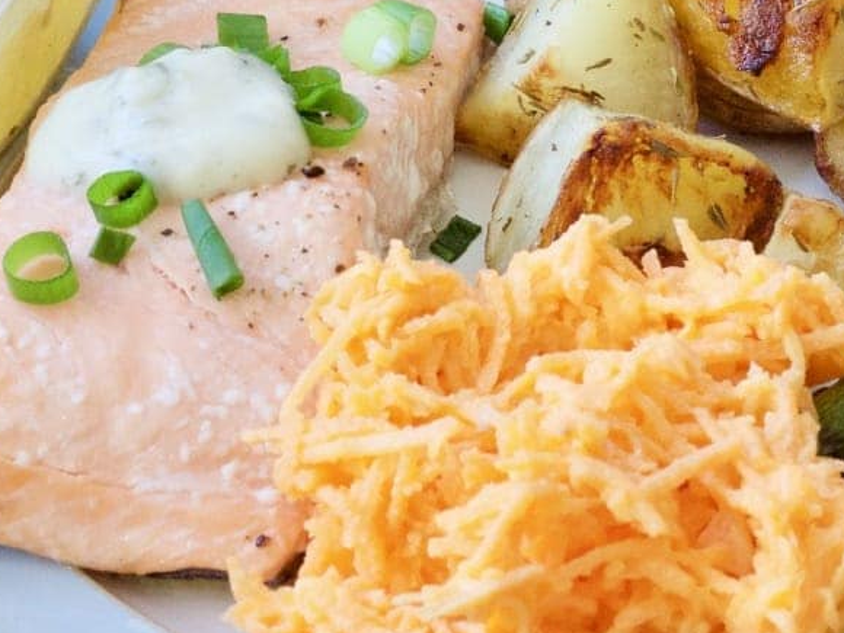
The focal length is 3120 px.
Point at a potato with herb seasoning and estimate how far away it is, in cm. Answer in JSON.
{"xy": [627, 184], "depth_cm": 52.7}
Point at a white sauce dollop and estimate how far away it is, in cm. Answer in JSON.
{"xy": [176, 125], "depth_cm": 52.9}
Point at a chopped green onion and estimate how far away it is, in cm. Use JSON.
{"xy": [211, 249], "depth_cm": 51.3}
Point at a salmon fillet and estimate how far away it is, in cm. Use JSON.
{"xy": [147, 325], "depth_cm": 50.6}
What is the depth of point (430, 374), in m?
0.493
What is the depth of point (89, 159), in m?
0.527
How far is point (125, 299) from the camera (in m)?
0.509
